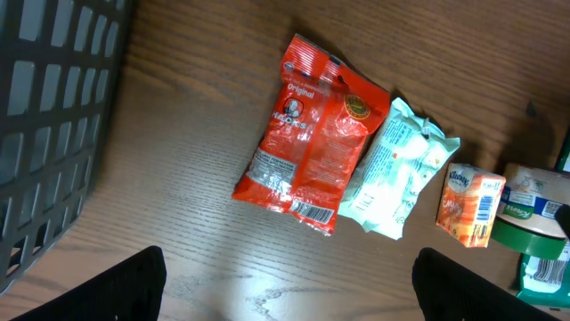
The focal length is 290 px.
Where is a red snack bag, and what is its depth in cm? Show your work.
Position in the image: (331, 107)
Endpoints: (286, 212), (343, 64)
Span in the image = √((343 - 286)² + (212 - 64)²) = 159 px
True span ≈ 14.9 cm
Distance = focal length × true span / span in the image = 290 × 14.9 / 159 = 27.2 cm
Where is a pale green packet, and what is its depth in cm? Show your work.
Position in the image: (411, 152)
Endpoints: (361, 224), (428, 120)
Span in the image = √((428 - 361)² + (224 - 120)²) = 124 px
True span ≈ 12.6 cm
Distance = focal length × true span / span in the image = 290 × 12.6 / 124 = 29.5 cm
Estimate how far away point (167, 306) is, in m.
0.331
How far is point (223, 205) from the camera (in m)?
0.309
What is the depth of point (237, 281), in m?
0.330
